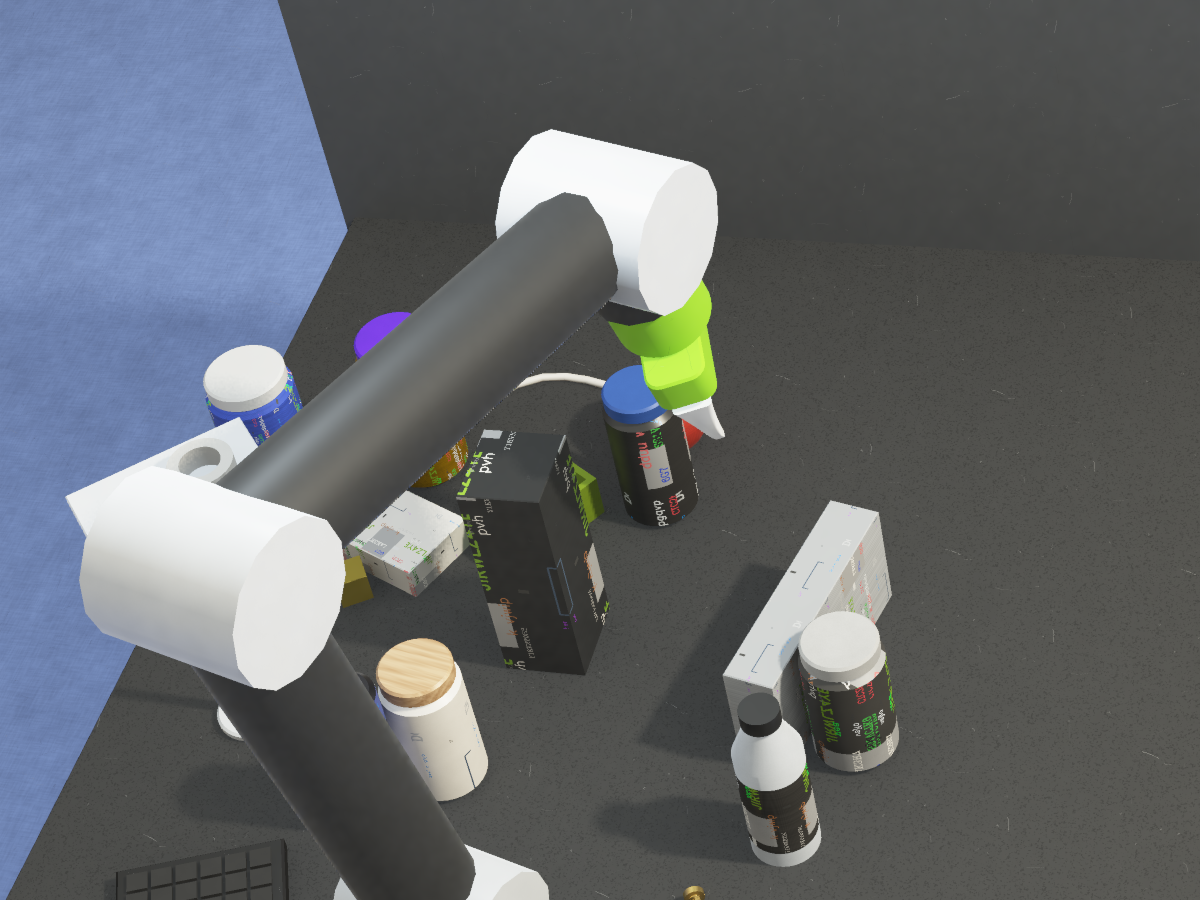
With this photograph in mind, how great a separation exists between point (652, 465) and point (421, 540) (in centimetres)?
20.3

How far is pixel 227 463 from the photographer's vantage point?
2.188 metres

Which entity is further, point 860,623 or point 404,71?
point 404,71

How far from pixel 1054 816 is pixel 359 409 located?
65.8cm

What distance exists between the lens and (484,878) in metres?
2.025

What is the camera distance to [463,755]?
88.29 inches

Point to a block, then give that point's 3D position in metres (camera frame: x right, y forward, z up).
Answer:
[355, 583], at (-0.198, 2.427, -0.108)

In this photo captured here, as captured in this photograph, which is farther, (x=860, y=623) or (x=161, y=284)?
(x=161, y=284)

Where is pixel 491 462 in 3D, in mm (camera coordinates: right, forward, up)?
(-81, 2248, -9)

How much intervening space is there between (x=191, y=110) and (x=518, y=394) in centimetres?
159.4

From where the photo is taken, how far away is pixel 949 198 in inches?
101.87

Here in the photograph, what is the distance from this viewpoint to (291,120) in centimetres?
399.6

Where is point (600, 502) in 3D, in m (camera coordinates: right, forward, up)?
(0.000, 2.459, -0.043)

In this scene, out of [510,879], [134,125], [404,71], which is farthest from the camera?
[134,125]

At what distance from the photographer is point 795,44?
8.251 feet

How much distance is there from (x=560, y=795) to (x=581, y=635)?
0.135 metres

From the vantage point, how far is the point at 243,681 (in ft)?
5.587

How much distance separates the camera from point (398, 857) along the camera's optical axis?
1.936 meters
